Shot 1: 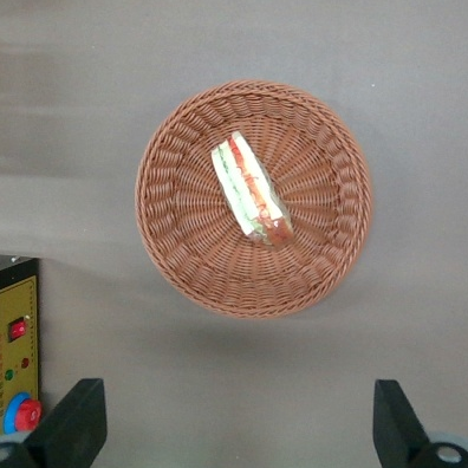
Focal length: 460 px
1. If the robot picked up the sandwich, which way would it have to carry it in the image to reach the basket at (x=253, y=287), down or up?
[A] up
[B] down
[B] down
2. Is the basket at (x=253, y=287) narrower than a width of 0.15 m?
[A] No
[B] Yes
[A] No
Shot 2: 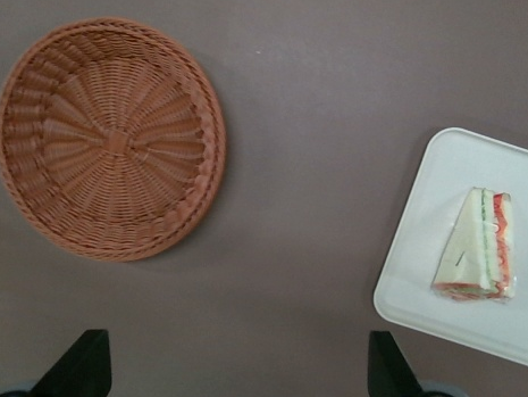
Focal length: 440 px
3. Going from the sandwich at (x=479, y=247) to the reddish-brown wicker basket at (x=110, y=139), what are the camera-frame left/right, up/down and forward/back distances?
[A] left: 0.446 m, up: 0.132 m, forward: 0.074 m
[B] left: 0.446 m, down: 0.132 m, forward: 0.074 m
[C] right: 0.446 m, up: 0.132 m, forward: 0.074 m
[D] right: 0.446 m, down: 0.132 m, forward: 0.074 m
[A] left: 0.446 m, up: 0.132 m, forward: 0.074 m
